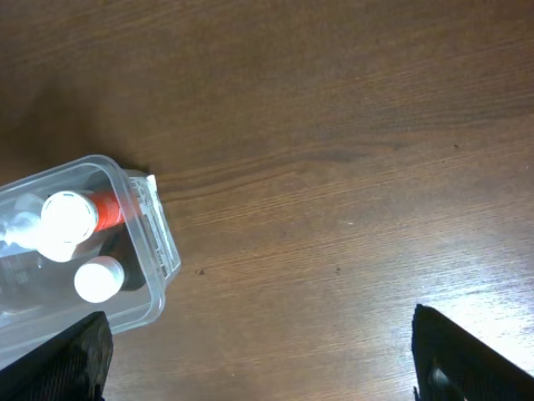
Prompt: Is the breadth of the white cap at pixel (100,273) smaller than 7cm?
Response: yes

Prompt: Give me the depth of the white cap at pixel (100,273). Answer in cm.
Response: 25.5cm

